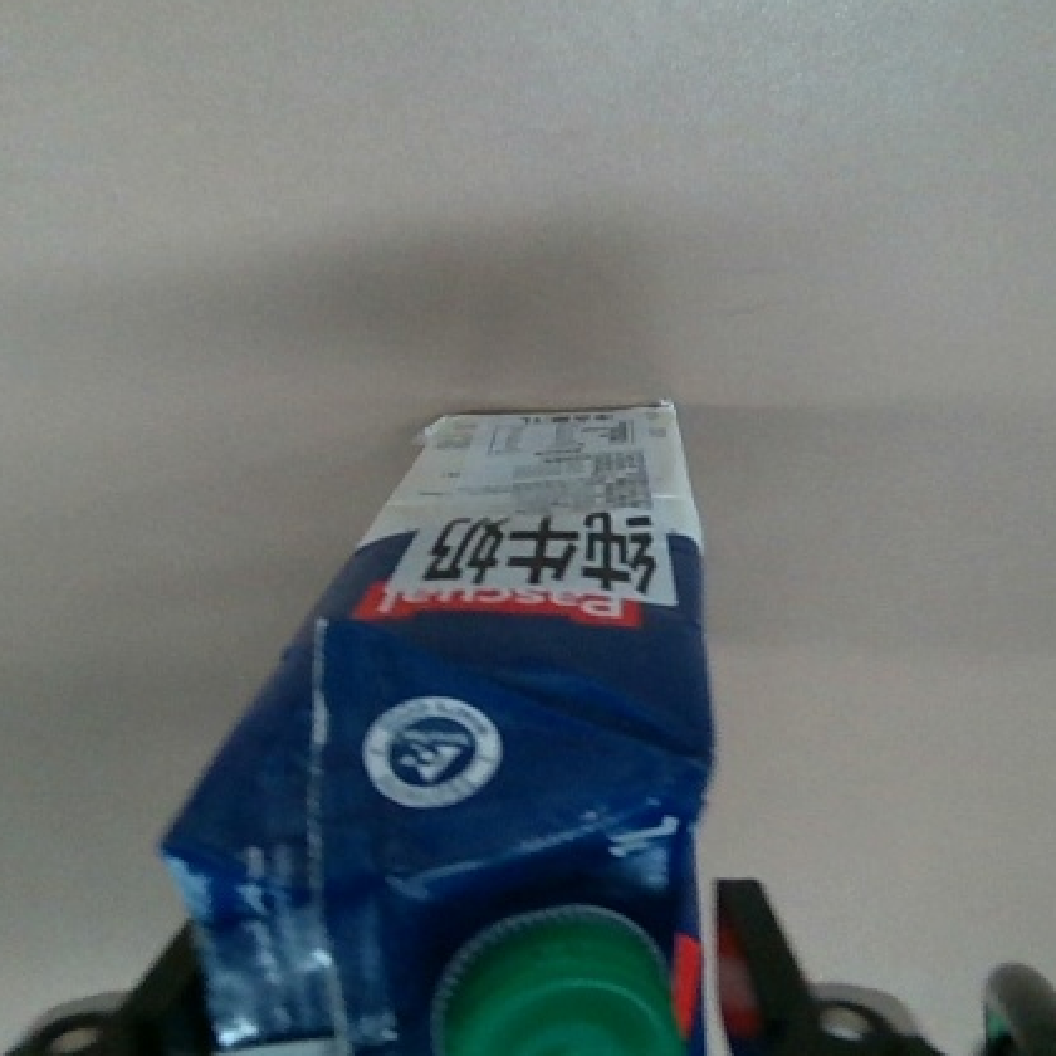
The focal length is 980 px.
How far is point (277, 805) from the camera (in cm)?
12.1
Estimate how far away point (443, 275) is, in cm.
27.9
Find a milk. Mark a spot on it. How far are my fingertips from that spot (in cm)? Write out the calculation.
Where the fingertips would meet: at (487, 913), depth ~ 16.4 cm
Milk: at (484, 833), depth ~ 11.8 cm
Forward = object depth - fingertip depth = 11.8 - 16.4 = -4.6 cm
Right of the fingertips ~ 0.3 cm
Down from the fingertips ~ -2.6 cm
Straight-line distance = sqrt(forward**2 + right**2 + down**2) = sqrt((-4.6)**2 + 0.3**2 + (-2.6)**2) = 5.3 cm
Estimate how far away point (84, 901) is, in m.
0.383
